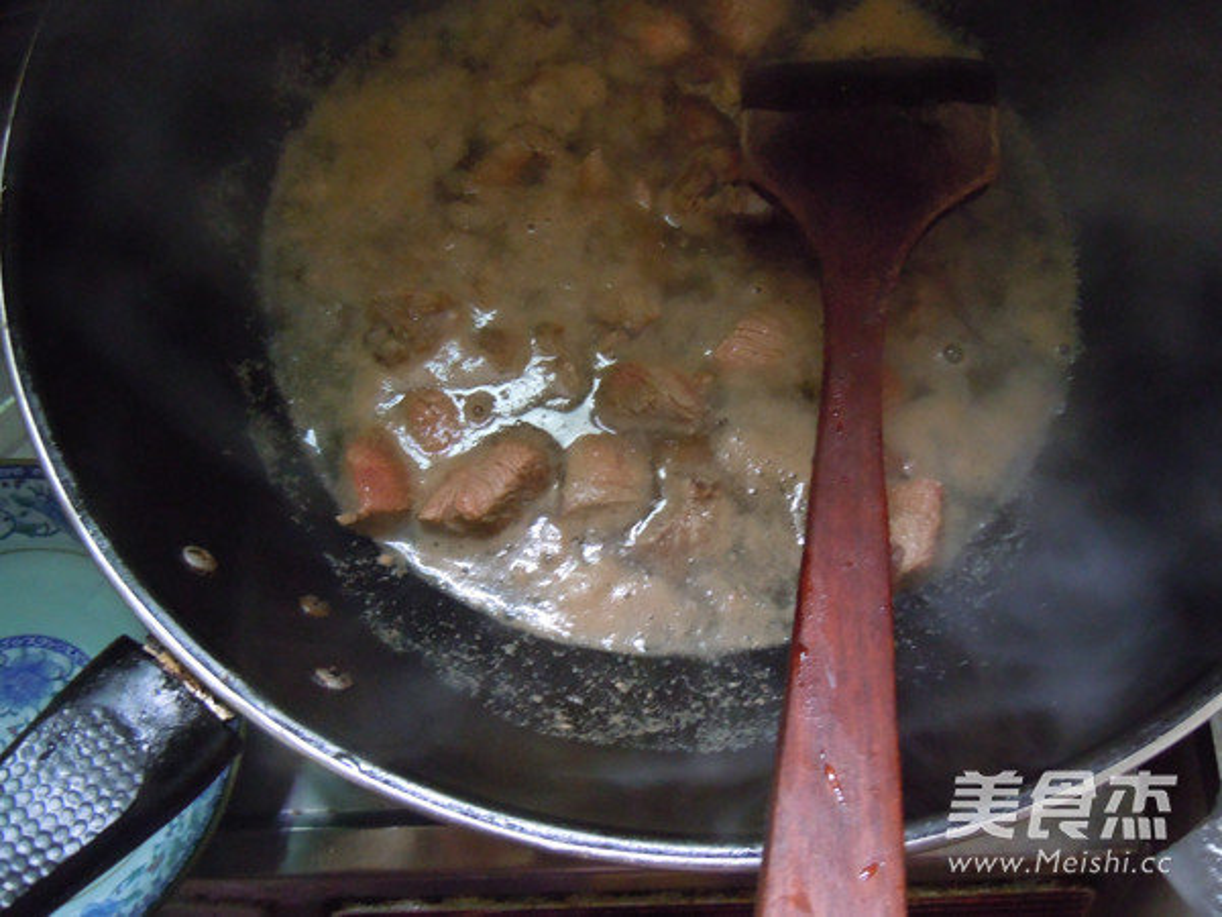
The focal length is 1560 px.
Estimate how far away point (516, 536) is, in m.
0.400
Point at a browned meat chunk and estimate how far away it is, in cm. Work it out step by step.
Position in the image: (491, 483)
Edges: (430, 524), (546, 447)
Size in the image = sqrt((546 - 430)^2 + (524 - 447)^2) = 139 px
Actual size: about 3.5 cm
Depth = focal length * actual size / size in the image = 1560 * 3.5 / 139 = 39.3 cm
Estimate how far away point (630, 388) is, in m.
0.395
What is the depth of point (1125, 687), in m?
0.340
